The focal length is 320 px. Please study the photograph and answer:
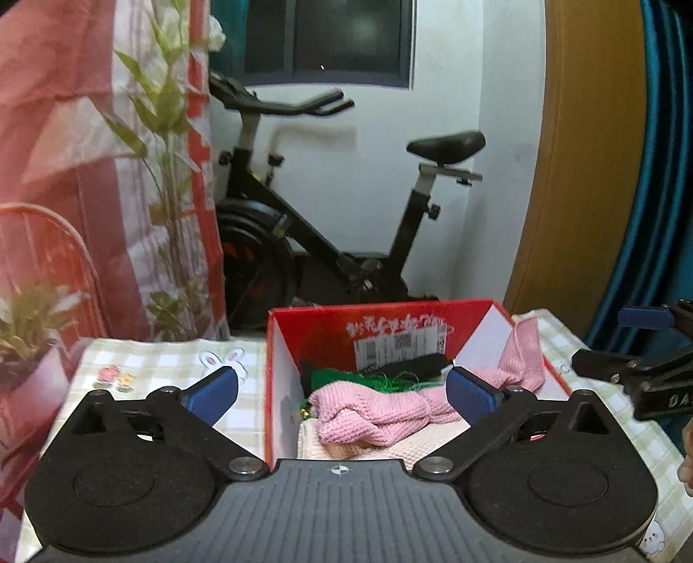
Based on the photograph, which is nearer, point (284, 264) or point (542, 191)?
point (542, 191)

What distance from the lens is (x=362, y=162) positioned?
47.07 inches

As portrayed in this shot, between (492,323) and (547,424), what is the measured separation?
36.6cm

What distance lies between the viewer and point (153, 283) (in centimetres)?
67.6

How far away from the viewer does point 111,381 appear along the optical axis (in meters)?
0.403

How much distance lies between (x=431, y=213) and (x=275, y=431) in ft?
2.939

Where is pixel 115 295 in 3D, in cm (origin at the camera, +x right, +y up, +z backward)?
(-46.5, -0.4, -54.9)

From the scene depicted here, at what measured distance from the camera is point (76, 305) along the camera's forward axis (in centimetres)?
43.3

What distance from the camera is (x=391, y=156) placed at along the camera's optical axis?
117.5 cm

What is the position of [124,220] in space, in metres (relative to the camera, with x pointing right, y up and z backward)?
(-0.447, 0.150, -0.543)

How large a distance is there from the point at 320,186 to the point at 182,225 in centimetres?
63.9

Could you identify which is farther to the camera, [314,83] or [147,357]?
[314,83]

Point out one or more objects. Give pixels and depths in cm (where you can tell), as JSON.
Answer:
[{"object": "red-and-white curtain", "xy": [65, 173]}, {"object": "exercise bike", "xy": [326, 246], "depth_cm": 107.5}, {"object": "open red cardboard box", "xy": [390, 323], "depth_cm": 41.3}, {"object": "checked cloth", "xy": [143, 360], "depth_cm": 46.1}, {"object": "cream-coloured fabric", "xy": [416, 446], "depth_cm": 26.3}, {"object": "pink knitted cloth", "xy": [381, 405], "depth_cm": 29.2}]

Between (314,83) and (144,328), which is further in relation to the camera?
(314,83)

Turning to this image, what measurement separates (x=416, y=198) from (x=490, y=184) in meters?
0.309

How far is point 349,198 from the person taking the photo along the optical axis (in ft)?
4.146

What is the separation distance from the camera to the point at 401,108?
1081 millimetres

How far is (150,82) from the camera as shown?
0.507m
